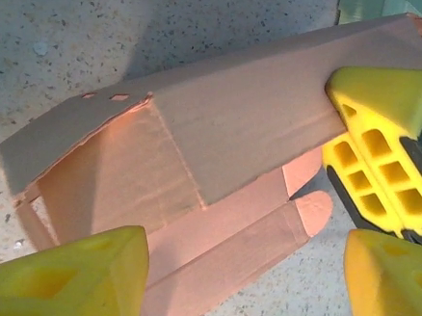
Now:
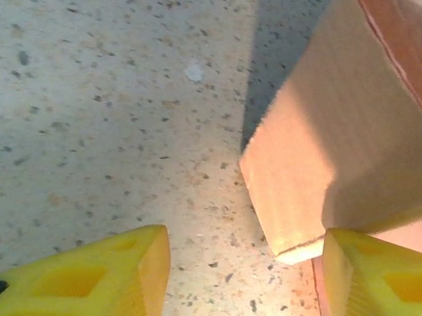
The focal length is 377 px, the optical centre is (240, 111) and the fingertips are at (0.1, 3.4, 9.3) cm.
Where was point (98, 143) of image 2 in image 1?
out of view
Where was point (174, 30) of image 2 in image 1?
[40, 11]
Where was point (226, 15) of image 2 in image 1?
[89, 17]
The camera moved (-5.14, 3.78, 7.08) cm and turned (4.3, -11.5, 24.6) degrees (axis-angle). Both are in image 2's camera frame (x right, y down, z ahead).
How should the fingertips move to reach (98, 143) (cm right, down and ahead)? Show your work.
Same point in image 1: out of view, so can't triangulate
Estimated depth ~ 13.7 cm
Right of the camera = (x - centre x) * depth / focal length = (98 - 240) * 13.7 / 377 = -5.2 cm
Down from the camera = (y - centre y) * depth / focal length = (143 - 111) * 13.7 / 377 = 1.2 cm
From the fingertips = (right, down, depth) - fingertips = (-5.2, 1.2, 13.7) - (0.1, 3.4, 9.3) = (-5.3, -2.2, 4.4) cm
Between the fingers? no
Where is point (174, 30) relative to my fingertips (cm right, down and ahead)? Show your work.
Same point in image 1: (40, 11)
Lens distortion: small
With the camera's turn undone = (40, 11) rotated by (-4.3, 11.5, -24.6) degrees = (113, 115)
Disparity in y = 115 - 30 = 85 px
Pixels from centre = 115 - 111 = 4 px
Depth = (focal length * move down - pixels from centre * move ahead) / disparity = (377 * 3.78 - 4 * 7.08) / 85 = (1425.06 - 28.32) / 85 = 1396.74 / 85 = 16.4 cm
Right of the camera = (x - centre x) * depth / focal length = (174 - 240) * 16.4 / 377 = -2.9 cm
Down from the camera = (y - centre y) * depth / focal length = (30 - 111) * 16.4 / 377 = -3.5 cm
From the fingertips = (right, down, depth) - fingertips = (-2.9, -3.5, 16.4) - (0.1, 3.4, 9.3) = (-3.0, -6.9, 7.1) cm
Between the fingers? no
